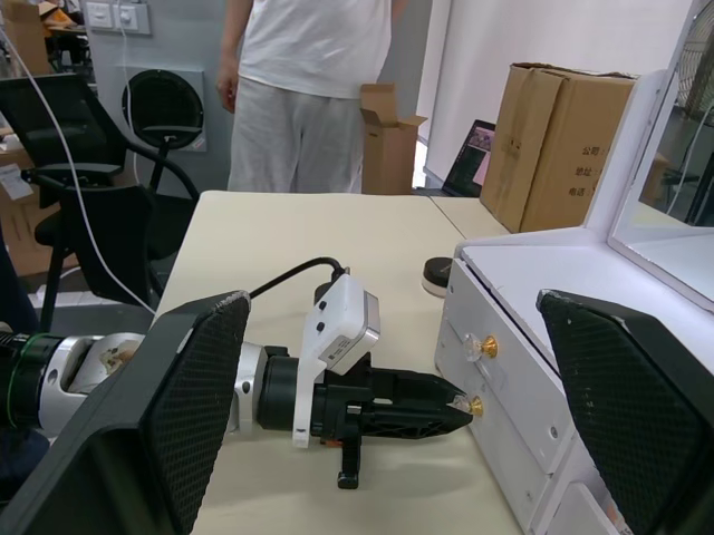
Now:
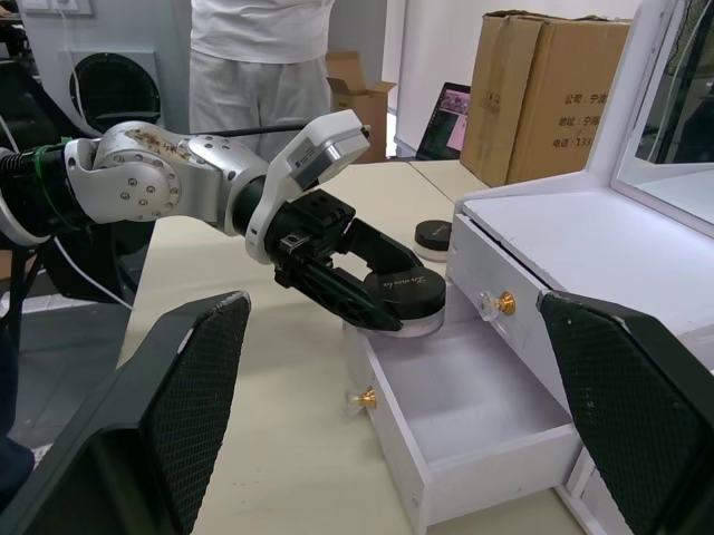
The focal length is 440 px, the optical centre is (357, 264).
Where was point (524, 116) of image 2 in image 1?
[542, 164]
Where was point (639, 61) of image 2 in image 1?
[636, 132]
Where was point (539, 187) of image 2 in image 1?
[536, 239]
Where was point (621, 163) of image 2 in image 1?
[618, 222]
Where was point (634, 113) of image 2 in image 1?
[630, 177]
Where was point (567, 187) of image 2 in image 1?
[563, 241]
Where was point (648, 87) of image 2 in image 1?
[644, 155]
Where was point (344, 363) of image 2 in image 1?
hidden
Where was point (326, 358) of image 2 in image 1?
hidden
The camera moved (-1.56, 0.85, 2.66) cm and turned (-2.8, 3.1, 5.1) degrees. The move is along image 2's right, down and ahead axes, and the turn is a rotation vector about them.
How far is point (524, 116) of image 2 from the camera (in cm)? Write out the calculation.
In image 1: (542, 164)
Lens distortion: small
With the camera's turn undone = (542, 164) rotated by (2.8, -3.1, -5.1) degrees = (506, 128)
Shift in x = 506 - 524 = -18 px
Pixels from centre = 506 - 357 = 149 px
Depth = (focal length * move right - pixels from centre * move ahead) / shift = (440 * (-1.56) - 149 * 2.66) / (-18) = (-686.4 - 396.34) / (-18) = -1082.74 / (-18) = 60.2 cm
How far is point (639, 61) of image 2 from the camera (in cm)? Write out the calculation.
In image 1: (636, 132)
Lens distortion: small
With the camera's turn undone = (636, 132) rotated by (2.8, -3.1, -5.1) degrees = (595, 90)
Shift in x = 595 - 639 = -44 px
Pixels from centre = 595 - 357 = 238 px
Depth = (focal length * move right - pixels from centre * move ahead) / shift = (440 * (-1.56) - 238 * 2.66) / (-44) = (-686.4 - 633.08) / (-44) = -1319.48 / (-44) = 30.0 cm
